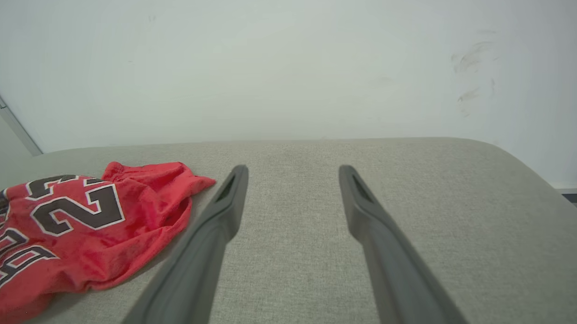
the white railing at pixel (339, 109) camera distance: No white railing in this image
estimated depth of the spot at (203, 121): 66.6cm
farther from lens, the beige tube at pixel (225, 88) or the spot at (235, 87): Can't see any beige tube
